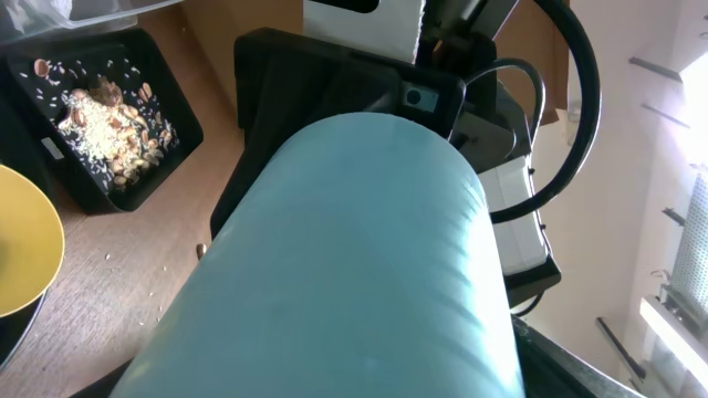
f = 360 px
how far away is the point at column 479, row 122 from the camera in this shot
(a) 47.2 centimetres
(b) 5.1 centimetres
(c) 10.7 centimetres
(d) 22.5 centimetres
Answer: d
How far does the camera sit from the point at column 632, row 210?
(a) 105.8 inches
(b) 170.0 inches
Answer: a
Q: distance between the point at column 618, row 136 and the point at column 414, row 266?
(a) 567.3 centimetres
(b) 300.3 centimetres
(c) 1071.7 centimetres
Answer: b
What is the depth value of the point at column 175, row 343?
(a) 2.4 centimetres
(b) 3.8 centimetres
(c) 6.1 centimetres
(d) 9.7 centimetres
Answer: c
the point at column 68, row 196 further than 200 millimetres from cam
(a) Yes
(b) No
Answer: a
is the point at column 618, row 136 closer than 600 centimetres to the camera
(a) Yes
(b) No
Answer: a
